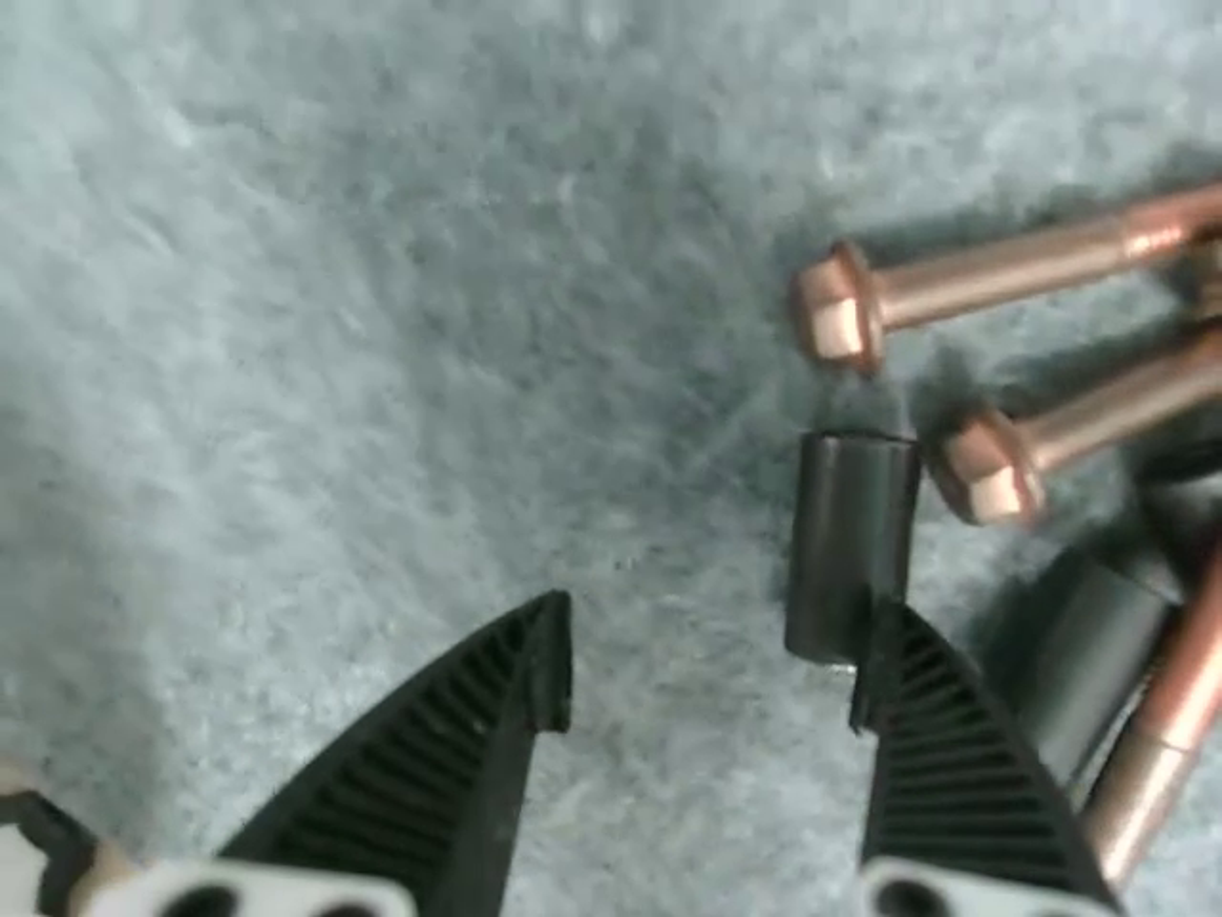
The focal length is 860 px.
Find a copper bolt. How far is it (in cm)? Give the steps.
Location: (850, 304)
Edges: (796, 315), (1161, 259)
Size in pixels = sqrt((1161 - 796)**2 + (315 - 259)**2) = 369 px
Actual size ~ 5.2 cm
Distance = focal length * actual size / size in pixels = 860 * 5.2 / 369 = 12.1 cm
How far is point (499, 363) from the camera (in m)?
0.141
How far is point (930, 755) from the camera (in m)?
0.093
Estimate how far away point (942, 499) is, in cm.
13.5
